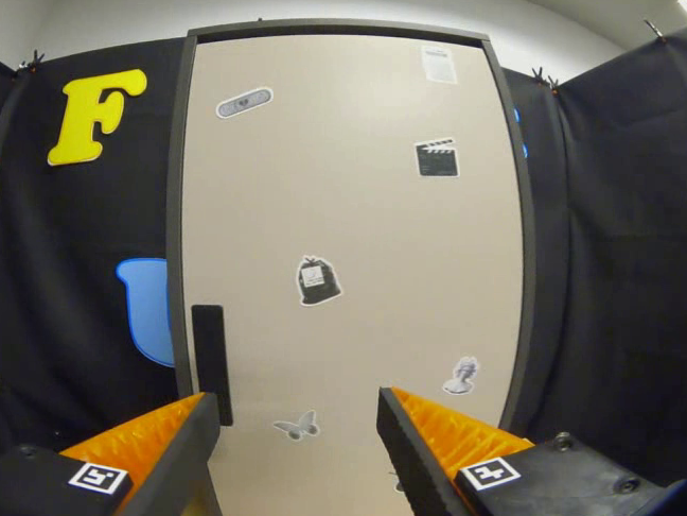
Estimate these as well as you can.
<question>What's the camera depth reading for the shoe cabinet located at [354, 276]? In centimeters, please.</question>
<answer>38cm</answer>
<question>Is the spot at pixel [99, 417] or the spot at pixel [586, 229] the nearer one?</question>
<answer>the spot at pixel [99, 417]</answer>
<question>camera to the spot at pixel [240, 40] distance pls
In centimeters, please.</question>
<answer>36cm</answer>
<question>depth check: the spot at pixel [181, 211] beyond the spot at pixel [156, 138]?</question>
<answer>no</answer>
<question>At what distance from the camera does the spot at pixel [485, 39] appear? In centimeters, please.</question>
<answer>40cm</answer>
